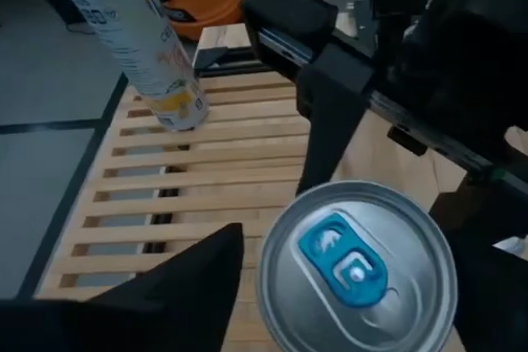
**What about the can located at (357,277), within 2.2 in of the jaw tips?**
Yes.

